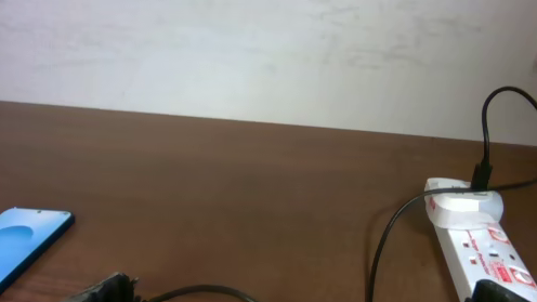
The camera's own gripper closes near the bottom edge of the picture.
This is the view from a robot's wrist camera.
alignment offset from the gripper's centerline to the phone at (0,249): Left 10.9 inches, down 5.1 inches.
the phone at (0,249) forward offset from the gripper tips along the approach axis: 7.1 inches.
